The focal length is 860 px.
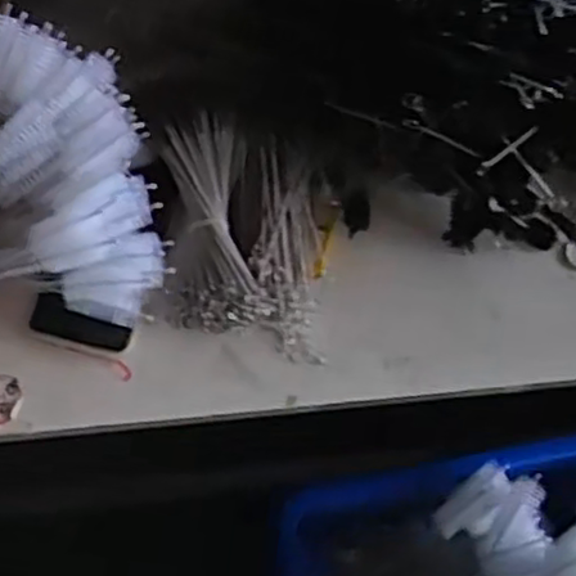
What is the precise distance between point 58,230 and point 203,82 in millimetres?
197

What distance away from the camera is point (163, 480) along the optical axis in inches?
43.79

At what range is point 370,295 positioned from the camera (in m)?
0.624

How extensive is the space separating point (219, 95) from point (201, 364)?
20.7cm

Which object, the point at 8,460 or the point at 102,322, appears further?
the point at 8,460

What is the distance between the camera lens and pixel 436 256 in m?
0.640

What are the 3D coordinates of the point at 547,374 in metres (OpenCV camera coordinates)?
(0.175, 0.058, 0.603)

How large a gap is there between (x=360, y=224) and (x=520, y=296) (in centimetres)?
12.3

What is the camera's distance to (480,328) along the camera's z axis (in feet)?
2.026

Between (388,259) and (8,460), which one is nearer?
(388,259)

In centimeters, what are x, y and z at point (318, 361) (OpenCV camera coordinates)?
(2.0, 5.0, 59.7)

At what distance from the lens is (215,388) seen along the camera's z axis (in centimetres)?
58.5

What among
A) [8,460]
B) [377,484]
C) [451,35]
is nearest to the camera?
[451,35]

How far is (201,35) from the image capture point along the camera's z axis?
64.8 centimetres

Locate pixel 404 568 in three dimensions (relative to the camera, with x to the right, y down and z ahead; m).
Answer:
(0.097, 0.237, 0.760)

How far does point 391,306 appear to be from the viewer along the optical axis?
24.51 inches

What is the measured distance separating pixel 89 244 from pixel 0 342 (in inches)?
4.54

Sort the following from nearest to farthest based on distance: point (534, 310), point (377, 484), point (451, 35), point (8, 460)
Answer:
point (451, 35), point (534, 310), point (377, 484), point (8, 460)

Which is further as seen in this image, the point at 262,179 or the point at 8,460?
the point at 8,460

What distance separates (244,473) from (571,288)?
590mm

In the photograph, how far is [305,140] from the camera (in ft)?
2.086

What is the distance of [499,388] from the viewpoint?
0.603 meters
